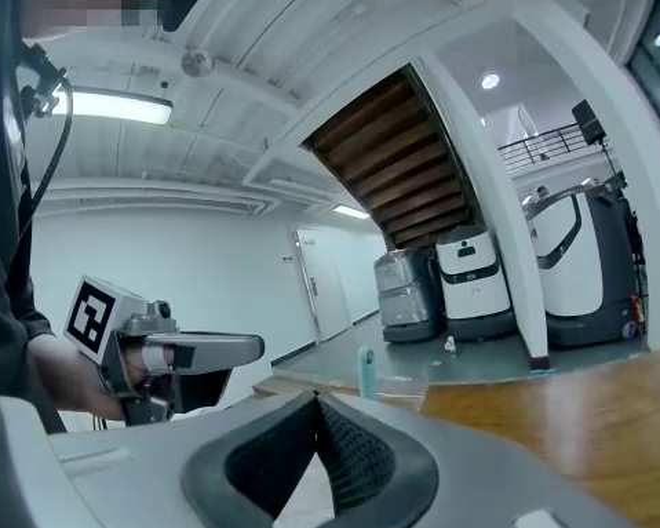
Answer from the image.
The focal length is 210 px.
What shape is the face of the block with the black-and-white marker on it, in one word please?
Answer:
Square
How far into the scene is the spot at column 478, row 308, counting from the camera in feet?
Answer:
5.4 feet.
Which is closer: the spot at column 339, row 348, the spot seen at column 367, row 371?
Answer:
The spot seen at column 367, row 371.
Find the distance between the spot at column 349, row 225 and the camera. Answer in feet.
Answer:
16.5 feet.
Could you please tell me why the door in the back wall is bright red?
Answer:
The door in the back wall is actually white, not bright red.
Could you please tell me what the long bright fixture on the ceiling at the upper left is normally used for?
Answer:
It is normally used for lighting the room.
